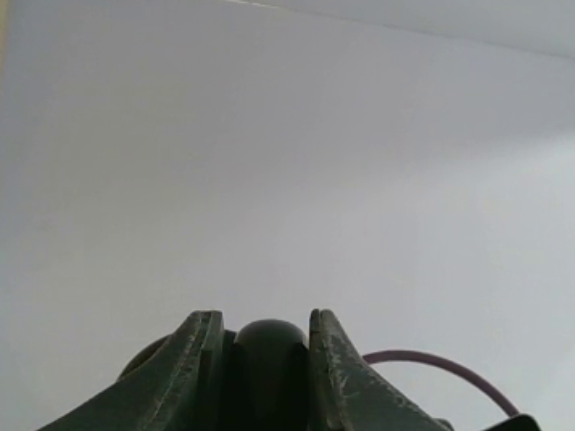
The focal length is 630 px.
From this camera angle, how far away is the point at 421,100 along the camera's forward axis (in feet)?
3.065

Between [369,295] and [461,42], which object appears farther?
[461,42]

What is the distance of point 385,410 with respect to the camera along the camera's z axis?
0.086 metres

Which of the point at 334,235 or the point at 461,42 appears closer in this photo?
the point at 334,235

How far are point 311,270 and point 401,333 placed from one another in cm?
15.9

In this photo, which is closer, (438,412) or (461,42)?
(438,412)

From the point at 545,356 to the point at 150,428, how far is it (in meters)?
0.978

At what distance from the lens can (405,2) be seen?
33.86 inches

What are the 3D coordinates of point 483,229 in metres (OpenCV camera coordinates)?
(0.296, 0.021, 0.937)

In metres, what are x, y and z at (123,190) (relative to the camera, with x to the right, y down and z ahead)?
(-0.209, -0.032, 0.803)

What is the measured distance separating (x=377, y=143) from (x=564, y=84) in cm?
34.9

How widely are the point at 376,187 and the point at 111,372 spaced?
43.3 centimetres

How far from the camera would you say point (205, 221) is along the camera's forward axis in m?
0.825

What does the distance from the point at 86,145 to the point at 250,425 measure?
2.398ft

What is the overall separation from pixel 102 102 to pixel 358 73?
363 mm

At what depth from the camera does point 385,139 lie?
911 millimetres

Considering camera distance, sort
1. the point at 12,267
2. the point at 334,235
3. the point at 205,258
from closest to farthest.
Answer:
the point at 12,267
the point at 205,258
the point at 334,235

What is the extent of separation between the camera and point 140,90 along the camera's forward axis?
0.829 meters

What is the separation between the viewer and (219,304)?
81.4 cm

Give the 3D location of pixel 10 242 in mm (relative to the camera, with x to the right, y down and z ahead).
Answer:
(-334, 32, 758)

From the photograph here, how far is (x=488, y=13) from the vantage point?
0.878m

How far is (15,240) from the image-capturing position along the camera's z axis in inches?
29.87

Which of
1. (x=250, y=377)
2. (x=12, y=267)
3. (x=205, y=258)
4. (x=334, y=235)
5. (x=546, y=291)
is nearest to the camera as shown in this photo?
(x=250, y=377)
